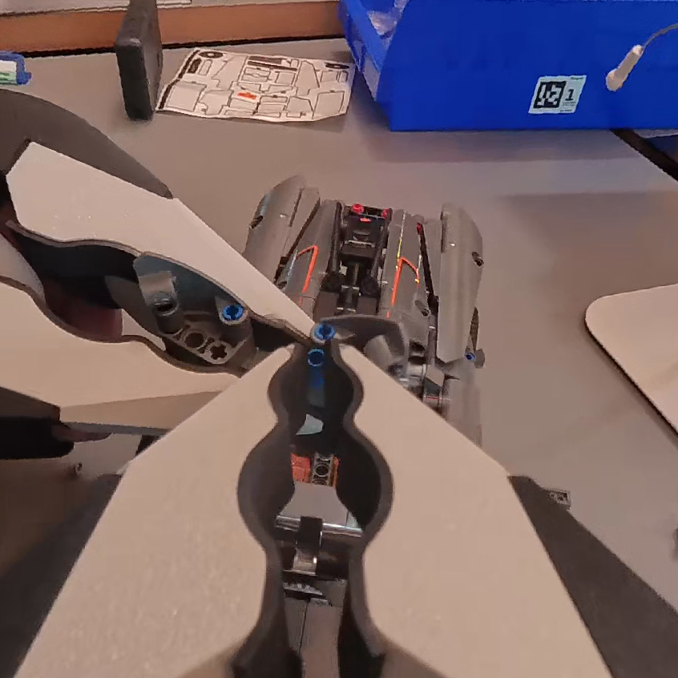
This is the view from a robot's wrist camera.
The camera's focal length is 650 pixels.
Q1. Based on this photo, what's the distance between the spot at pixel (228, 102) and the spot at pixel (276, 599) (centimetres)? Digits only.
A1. 57.0

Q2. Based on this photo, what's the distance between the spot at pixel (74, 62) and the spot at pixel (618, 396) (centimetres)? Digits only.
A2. 56.3

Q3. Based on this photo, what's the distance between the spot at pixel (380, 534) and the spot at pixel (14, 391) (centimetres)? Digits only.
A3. 10.8

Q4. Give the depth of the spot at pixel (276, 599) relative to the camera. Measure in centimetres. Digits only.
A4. 7.2

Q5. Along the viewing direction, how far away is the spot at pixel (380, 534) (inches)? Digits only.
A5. 3.2

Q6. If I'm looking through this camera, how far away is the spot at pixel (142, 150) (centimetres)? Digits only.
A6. 51.2

